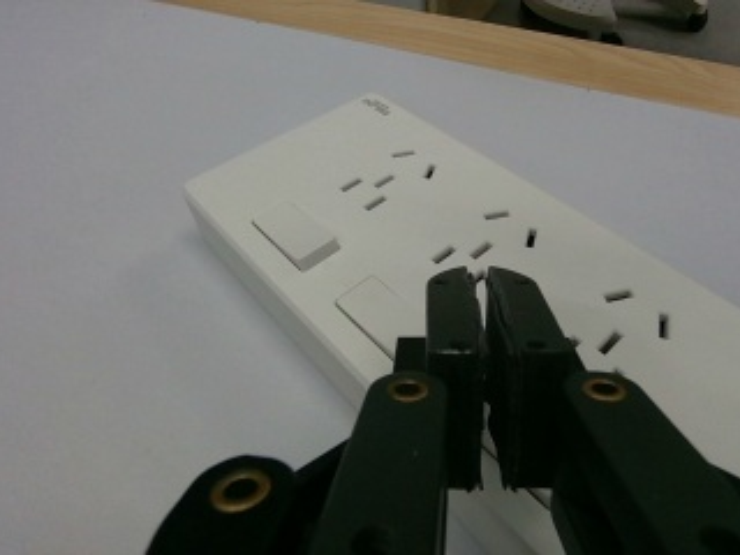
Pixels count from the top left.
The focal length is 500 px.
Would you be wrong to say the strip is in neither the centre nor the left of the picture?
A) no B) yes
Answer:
A
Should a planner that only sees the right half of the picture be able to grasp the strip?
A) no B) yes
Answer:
B
